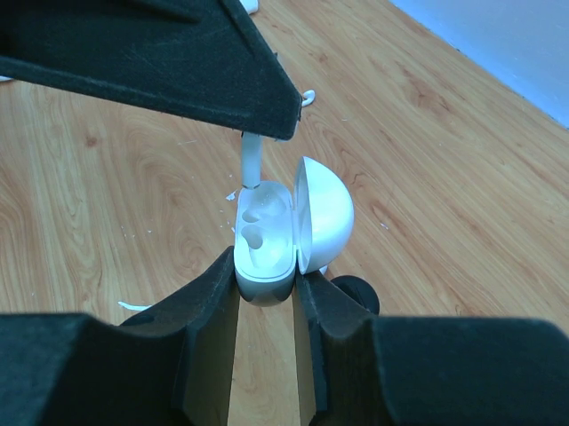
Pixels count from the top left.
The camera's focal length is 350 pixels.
1. Planning a pinch grasp on the charging case near (281, 232): how wide is it? Tell me briefly.
The charging case near (281, 232) is approximately 43 millimetres in width.
